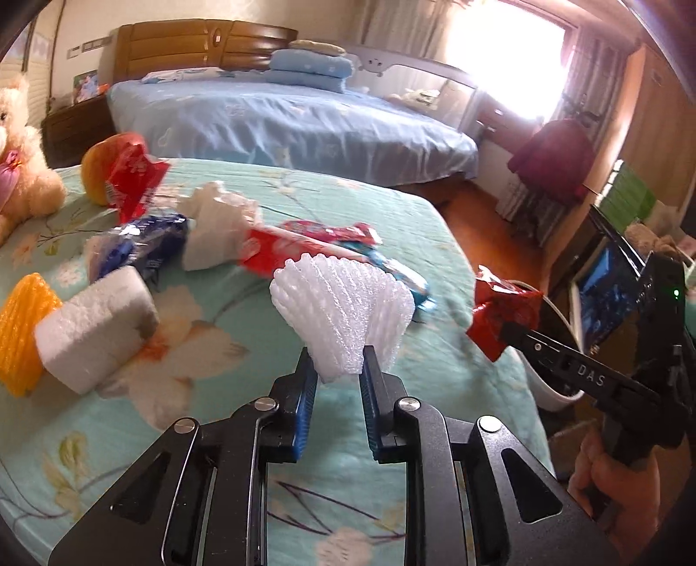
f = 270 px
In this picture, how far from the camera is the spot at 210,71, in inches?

53.4in.

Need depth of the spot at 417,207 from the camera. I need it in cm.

36.5cm.

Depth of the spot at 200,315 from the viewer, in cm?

16.8cm.

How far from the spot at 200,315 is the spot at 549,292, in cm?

142.5cm.

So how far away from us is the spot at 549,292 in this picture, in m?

1.013m.

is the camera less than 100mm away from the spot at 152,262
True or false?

False.

